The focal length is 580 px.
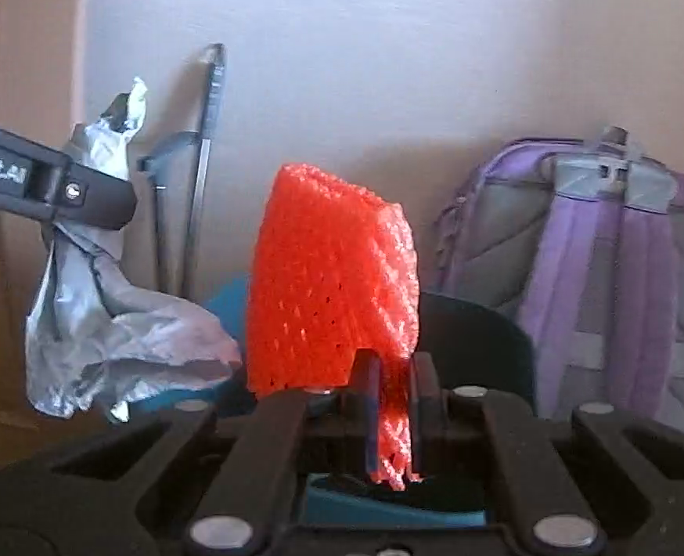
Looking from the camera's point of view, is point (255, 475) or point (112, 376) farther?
point (112, 376)

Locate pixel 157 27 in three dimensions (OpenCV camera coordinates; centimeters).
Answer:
(-24.4, -31.8, 68.6)

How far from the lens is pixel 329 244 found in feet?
0.502

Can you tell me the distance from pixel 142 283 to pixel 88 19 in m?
0.390

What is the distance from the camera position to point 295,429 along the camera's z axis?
8.5 centimetres

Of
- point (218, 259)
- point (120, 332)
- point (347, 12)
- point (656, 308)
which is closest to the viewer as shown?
point (120, 332)

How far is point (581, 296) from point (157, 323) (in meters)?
0.481

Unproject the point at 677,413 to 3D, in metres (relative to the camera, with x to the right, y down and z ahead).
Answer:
(0.344, 0.148, 0.529)

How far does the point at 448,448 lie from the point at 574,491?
0.032 m

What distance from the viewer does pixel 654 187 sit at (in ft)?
1.833

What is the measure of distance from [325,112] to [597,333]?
1.319 ft

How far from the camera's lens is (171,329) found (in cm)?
18.2

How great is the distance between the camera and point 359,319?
0.142 m

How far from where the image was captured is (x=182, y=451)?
79 millimetres

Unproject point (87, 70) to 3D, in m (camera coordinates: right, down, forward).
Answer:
(-0.361, -0.280, 0.731)

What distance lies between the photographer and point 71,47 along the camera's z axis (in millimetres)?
608

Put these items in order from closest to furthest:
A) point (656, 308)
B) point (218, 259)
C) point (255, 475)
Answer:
point (255, 475)
point (656, 308)
point (218, 259)

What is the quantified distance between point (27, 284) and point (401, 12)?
615 millimetres

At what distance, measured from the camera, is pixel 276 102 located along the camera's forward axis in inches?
27.38

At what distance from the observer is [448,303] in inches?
17.57

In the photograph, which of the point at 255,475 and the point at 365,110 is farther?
the point at 365,110

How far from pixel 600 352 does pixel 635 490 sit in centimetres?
54.7

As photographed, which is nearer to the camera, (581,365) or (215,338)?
(215,338)
